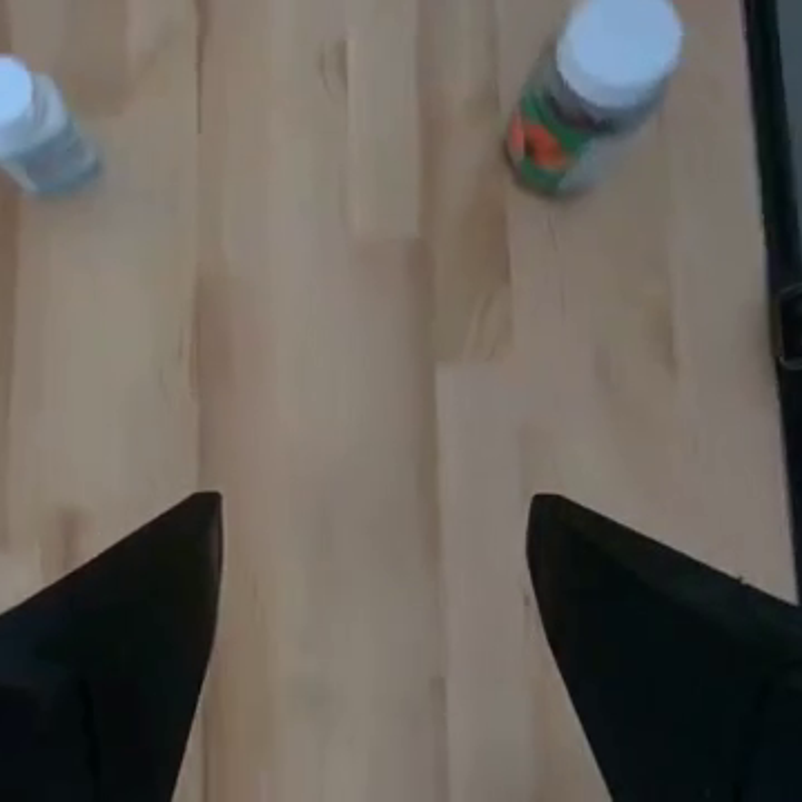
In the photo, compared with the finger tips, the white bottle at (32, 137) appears higher.
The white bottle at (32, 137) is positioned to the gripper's left.
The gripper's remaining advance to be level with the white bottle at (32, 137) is 30.3 cm.
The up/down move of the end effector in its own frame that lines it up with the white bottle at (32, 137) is 6.1 cm up.
